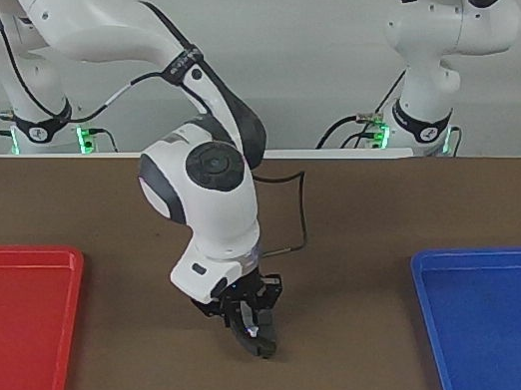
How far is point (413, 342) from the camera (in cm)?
100.4
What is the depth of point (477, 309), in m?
1.041
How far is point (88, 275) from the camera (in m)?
1.061
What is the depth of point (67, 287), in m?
1.048
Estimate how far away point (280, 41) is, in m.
1.748
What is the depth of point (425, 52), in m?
1.157
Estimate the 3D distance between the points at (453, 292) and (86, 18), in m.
0.728
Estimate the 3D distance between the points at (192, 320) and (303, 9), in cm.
106.0
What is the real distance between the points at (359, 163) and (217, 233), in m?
0.601
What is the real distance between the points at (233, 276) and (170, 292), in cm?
27.2
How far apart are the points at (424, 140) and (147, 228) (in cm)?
63.9
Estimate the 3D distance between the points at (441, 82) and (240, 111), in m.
0.606
